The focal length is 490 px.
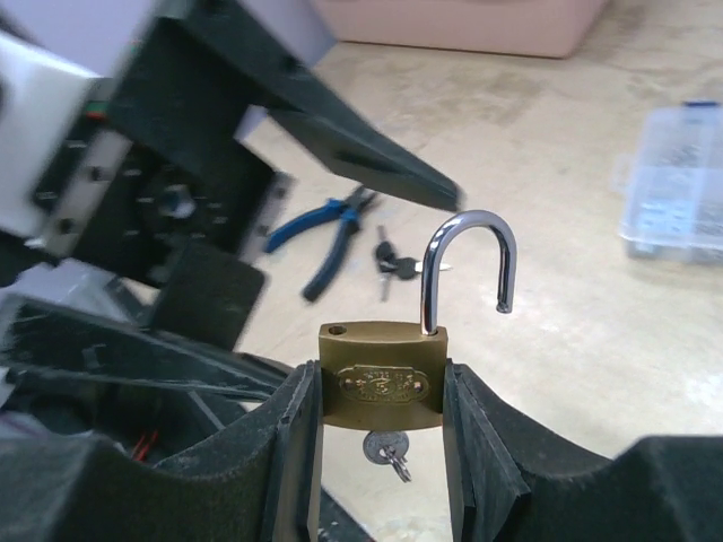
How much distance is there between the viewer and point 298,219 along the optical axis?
1.885 feet

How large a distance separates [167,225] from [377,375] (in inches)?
4.24

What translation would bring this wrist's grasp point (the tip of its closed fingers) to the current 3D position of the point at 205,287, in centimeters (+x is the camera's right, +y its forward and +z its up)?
(-7.1, 5.7, 2.1)

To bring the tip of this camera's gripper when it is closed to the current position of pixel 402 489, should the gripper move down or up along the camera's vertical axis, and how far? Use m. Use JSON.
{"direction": "down", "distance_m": 0.143}

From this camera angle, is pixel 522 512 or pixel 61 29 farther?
pixel 61 29

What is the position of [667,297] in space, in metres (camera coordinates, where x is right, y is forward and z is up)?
(0.239, 0.366, -0.021)

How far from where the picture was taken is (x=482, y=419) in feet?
0.302

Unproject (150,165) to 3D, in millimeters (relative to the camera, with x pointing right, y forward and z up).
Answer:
(-77, 185, 39)

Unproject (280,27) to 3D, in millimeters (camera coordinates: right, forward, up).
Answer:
(-121, 752, 368)

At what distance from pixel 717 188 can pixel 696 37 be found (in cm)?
24.1

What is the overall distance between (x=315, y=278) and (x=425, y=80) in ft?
1.051

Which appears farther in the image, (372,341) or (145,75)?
(145,75)

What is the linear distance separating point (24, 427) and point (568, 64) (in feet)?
2.523

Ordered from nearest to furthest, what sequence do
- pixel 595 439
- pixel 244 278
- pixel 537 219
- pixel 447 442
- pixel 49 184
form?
pixel 447 442
pixel 49 184
pixel 244 278
pixel 595 439
pixel 537 219

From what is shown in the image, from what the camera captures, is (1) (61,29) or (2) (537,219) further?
(1) (61,29)

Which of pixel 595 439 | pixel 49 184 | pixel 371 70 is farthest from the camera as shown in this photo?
pixel 371 70

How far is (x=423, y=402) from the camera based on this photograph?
0.141 meters

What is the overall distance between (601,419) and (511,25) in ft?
1.434

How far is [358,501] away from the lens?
1.275ft

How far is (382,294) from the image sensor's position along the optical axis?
48.8cm

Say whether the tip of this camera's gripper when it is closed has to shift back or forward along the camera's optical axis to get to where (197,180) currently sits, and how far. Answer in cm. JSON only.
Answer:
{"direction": "forward", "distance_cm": 4.6}

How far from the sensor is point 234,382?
0.580 feet

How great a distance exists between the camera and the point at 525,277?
0.429 metres

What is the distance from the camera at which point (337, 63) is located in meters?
0.763

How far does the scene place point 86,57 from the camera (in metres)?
0.616

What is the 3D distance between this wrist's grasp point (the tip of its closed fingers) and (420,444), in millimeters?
271

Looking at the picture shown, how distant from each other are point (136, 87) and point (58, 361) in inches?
3.63
